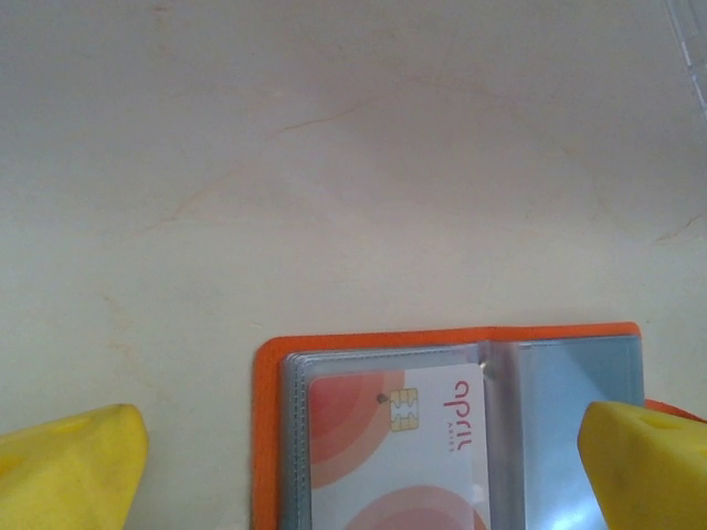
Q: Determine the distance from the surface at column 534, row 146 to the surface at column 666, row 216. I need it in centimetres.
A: 8.0 centimetres
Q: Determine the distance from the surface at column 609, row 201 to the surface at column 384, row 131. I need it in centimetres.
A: 10.5 centimetres
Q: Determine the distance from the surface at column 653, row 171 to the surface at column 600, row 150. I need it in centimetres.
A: 3.4 centimetres
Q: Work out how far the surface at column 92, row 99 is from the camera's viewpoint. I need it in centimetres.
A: 10.8 centimetres
